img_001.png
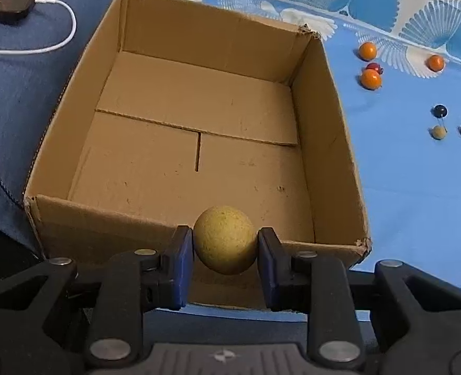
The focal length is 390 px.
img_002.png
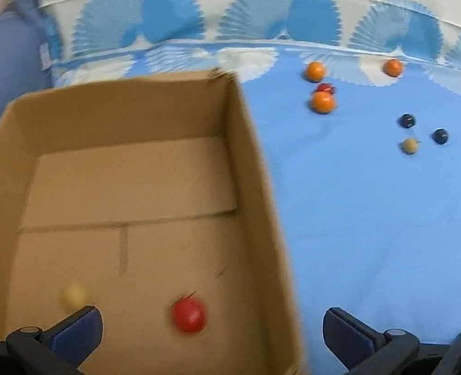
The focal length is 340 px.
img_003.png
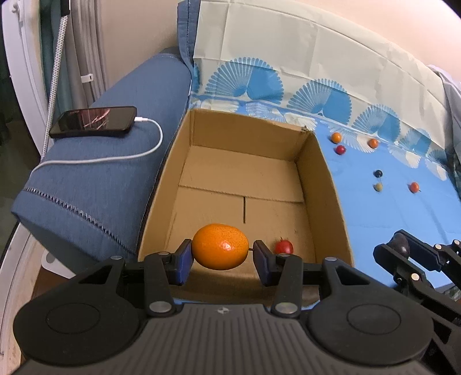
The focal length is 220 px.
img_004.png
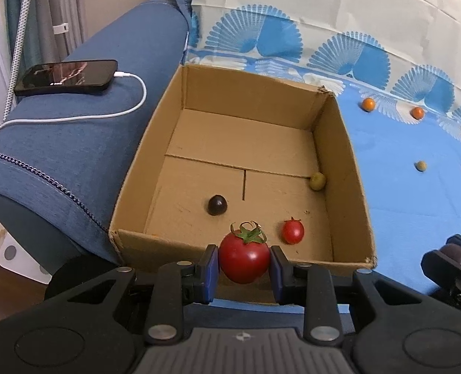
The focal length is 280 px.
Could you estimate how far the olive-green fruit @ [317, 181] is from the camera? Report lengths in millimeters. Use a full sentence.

Along the camera's viewing axis, the olive-green fruit @ [317, 181] is 430 mm out.

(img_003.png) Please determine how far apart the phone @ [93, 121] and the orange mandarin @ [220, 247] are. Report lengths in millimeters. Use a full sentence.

The direct distance between the phone @ [93, 121] and the orange mandarin @ [220, 247] works out to 315 mm.

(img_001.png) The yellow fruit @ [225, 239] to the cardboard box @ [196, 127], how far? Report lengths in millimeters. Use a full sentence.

The Euclidean distance from the yellow fruit @ [225, 239] to the cardboard box @ [196, 127] measures 363 mm.

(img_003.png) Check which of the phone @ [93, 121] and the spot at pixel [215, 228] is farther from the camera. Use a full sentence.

Comparing the phone @ [93, 121] with the spot at pixel [215, 228], the object at greater depth is the phone @ [93, 121].

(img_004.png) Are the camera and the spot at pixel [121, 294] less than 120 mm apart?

Yes.

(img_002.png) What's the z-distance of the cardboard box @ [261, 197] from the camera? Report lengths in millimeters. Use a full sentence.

The range from the camera to the cardboard box @ [261, 197] is 288 mm.

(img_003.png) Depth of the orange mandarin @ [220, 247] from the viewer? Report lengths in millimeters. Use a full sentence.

The camera depth at the orange mandarin @ [220, 247] is 129 mm.

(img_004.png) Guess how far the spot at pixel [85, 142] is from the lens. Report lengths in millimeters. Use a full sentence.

The spot at pixel [85, 142] lies at roughly 298 mm from the camera.

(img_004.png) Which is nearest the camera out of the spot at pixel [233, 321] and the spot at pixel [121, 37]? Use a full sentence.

Of the spot at pixel [233, 321] and the spot at pixel [121, 37], the one in front from the camera's view is the spot at pixel [233, 321].

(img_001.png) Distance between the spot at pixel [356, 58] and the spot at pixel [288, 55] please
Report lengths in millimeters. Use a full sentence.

In the real scene, the spot at pixel [356, 58] and the spot at pixel [288, 55] are separated by 264 mm, point to point.

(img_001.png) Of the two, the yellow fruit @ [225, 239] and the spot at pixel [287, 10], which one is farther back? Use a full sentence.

Comparing the spot at pixel [287, 10] and the yellow fruit @ [225, 239], the more distant object is the spot at pixel [287, 10].

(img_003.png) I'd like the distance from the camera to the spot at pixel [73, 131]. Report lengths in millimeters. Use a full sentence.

The spot at pixel [73, 131] lies at roughly 278 mm from the camera.

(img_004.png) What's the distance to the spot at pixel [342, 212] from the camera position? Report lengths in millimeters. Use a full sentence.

The z-distance from the camera to the spot at pixel [342, 212] is 360 mm.

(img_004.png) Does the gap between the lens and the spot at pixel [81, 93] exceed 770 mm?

No.

